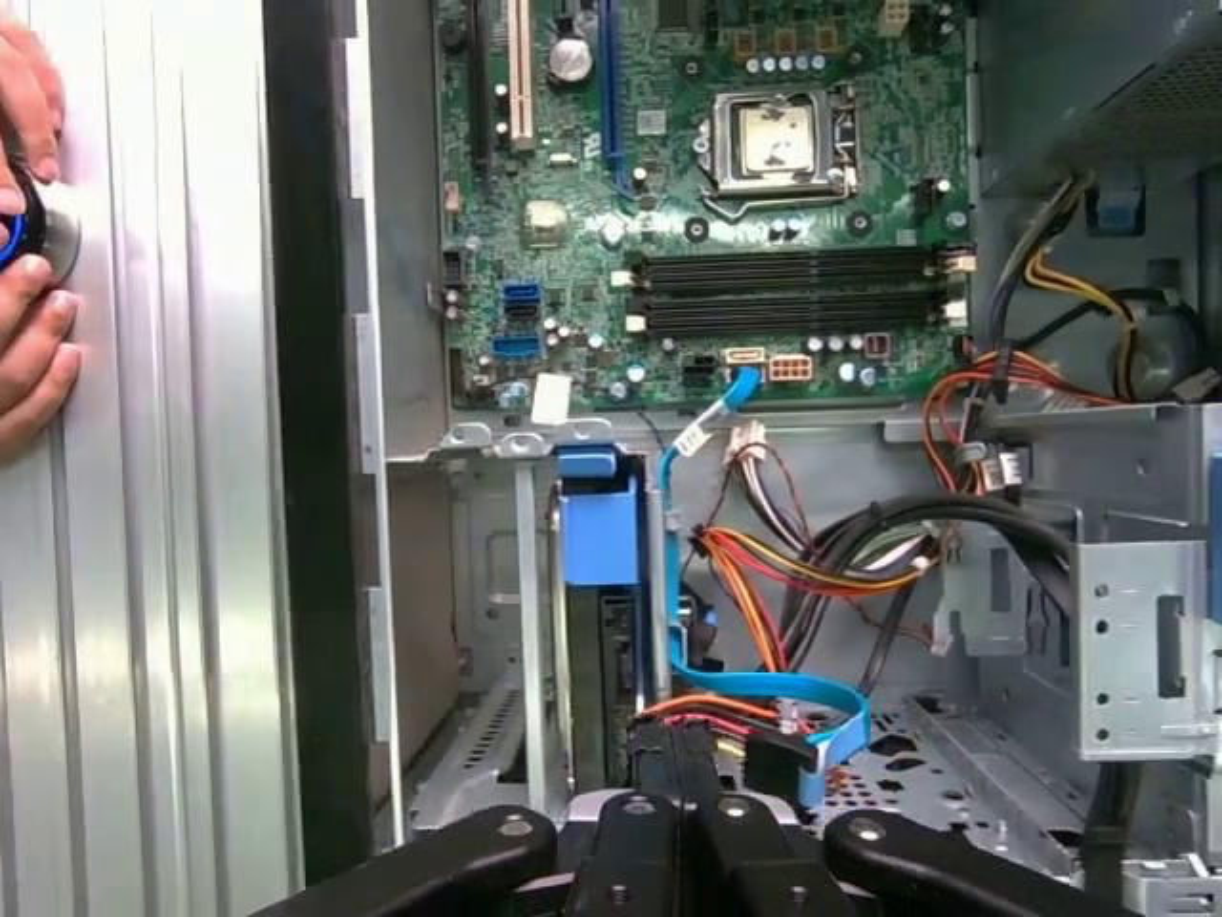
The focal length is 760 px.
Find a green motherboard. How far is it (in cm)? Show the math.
Position in the image: (697, 190)
Endpoints: (441, 206), (968, 196)
Apparent size = √((968 − 441)² + (206 − 196)²) = 527 px
Real size ≈ 24.7 cm
Distance = focal length × real size / apparent size = 760 × 24.7 / 527 = 35.6 cm
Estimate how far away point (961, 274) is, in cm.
34.6
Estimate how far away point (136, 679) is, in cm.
39.8
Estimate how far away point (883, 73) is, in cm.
34.9
